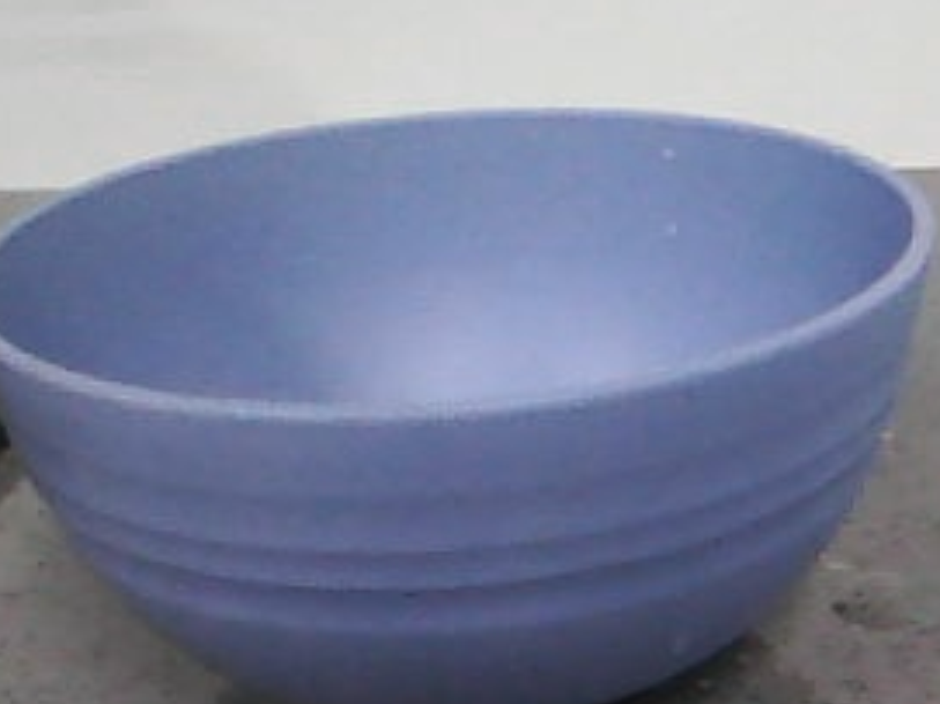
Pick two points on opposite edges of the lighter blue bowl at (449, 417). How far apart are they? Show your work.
True size ≈ 12.4 cm
Edges: (12, 435), (889, 406)
Size in the image = √((889 - 12)² + (435 - 406)²) = 877 px
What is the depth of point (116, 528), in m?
0.23
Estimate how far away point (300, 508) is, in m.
0.21
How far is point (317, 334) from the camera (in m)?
0.34
